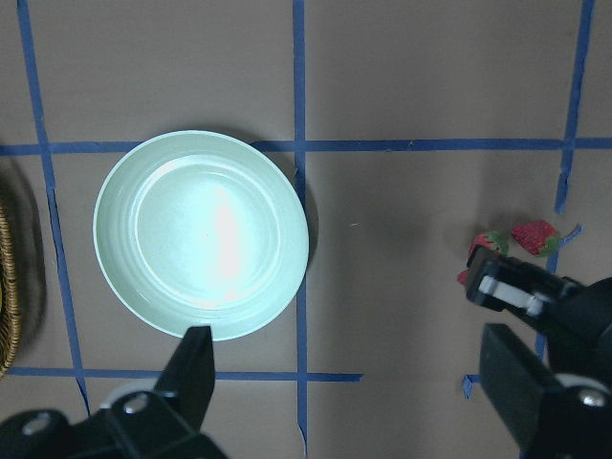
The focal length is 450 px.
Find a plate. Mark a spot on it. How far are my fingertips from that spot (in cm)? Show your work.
Where the fingertips would meet: pixel (345, 336), depth ≈ 15.9 cm
Plate: pixel (201, 231), depth ≈ 42.1 cm
Forward = object depth - fingertip depth = 42.1 - 15.9 = 26.2 cm
Right of the fingertips ≈ -11.7 cm
Down from the fingertips ≈ -3.5 cm
Straight-line distance = sqrt(forward^2 + right^2 + down^2) = sqrt(26.2^2 + (-11.7)^2 + (-3.5)^2) = 28.9 cm
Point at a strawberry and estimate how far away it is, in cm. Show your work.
Pixel: (536, 236)
Opposite edges: (525, 248), (550, 223)
Size in the image = sqrt((550 - 525)^2 + (248 - 223)^2) = 35 px
Physical size ≈ 3.0 cm
Distance = focal length * physical size / size in the image = 450 * 3.0 / 35 = 38.6 cm
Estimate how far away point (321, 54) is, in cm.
38.3
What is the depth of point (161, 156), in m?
0.397
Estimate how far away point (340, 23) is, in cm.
37.6
